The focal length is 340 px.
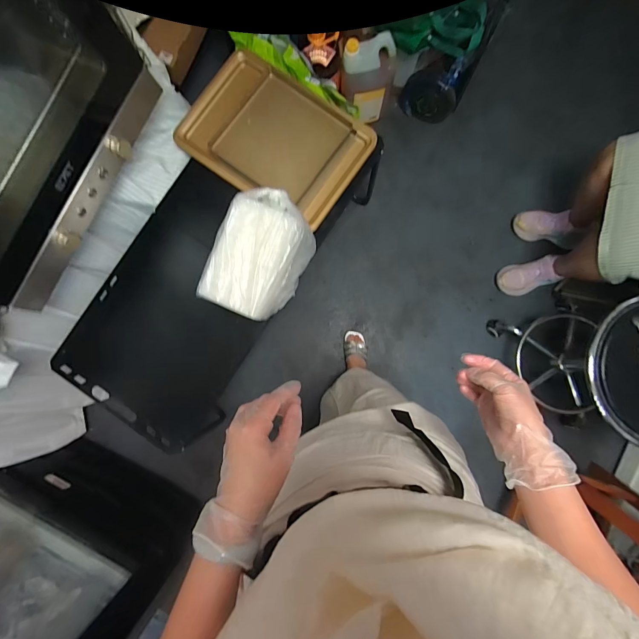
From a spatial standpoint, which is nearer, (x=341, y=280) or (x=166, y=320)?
(x=166, y=320)

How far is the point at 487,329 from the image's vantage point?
4.417ft

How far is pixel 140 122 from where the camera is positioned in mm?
799

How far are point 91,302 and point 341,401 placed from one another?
79.3 centimetres

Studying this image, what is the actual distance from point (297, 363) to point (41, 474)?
898mm

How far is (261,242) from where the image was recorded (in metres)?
0.80

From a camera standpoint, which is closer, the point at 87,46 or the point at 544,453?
the point at 544,453

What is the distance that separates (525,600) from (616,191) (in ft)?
3.73

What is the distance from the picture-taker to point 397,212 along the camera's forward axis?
4.670 ft

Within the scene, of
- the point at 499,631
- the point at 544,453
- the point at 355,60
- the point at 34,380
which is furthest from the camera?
the point at 355,60

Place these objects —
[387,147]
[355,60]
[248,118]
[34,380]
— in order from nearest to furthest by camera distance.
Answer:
1. [248,118]
2. [34,380]
3. [355,60]
4. [387,147]

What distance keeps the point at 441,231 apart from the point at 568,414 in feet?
2.83

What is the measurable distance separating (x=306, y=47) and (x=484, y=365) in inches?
50.88

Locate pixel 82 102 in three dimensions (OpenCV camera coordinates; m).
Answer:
(-0.478, -0.438, 0.678)

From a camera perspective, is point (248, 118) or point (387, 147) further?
point (387, 147)

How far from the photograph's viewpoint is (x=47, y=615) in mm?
808

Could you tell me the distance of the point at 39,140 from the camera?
65.0 centimetres

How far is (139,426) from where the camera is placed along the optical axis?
931 mm

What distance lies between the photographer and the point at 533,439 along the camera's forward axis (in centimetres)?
35.9

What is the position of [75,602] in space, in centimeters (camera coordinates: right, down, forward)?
(-60.8, 70.5, 83.6)

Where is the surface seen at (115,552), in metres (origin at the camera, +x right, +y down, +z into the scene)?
(-0.616, 0.703, 1.013)

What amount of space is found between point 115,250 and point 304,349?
0.73 metres

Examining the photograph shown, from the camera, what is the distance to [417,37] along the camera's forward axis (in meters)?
1.16
